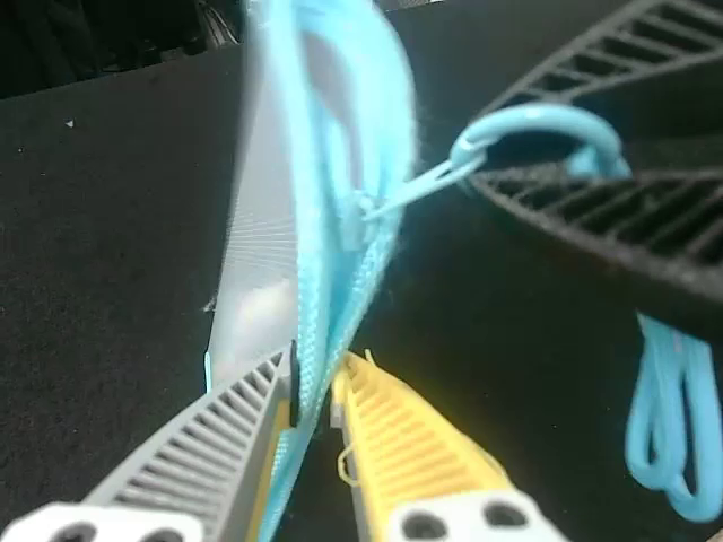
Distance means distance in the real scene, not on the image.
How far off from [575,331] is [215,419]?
0.287 m

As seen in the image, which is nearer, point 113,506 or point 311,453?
point 113,506

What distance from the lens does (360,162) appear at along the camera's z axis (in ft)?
0.427

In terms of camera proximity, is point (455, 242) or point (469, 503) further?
point (455, 242)

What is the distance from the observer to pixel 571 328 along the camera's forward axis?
1.079 ft

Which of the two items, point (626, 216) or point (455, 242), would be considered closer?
point (626, 216)

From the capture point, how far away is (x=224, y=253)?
0.360 metres

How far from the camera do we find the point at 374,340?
320 millimetres

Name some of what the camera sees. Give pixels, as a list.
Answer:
- pouch (266, 203)

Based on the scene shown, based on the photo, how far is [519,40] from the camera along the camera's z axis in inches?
19.72

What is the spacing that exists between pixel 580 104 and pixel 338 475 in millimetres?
228

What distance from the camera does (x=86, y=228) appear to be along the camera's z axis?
370mm

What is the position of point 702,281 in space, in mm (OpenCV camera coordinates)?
(52, 3, 75)

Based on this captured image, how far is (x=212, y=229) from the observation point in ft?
1.217

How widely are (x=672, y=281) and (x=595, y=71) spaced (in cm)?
5.1

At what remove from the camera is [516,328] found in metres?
0.329

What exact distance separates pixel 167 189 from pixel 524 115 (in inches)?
13.18

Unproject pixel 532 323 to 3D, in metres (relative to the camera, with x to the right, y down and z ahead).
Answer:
(0.119, 0.038, 0.331)
